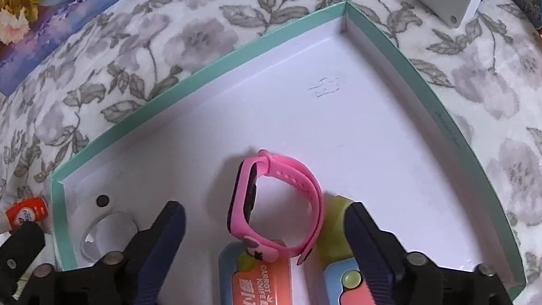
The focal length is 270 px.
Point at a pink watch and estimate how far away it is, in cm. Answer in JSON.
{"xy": [287, 169], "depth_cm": 15.2}
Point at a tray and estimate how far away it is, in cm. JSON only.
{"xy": [322, 91], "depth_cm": 18.0}
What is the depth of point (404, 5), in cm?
19.3
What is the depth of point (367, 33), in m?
0.17
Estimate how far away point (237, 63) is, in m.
0.18
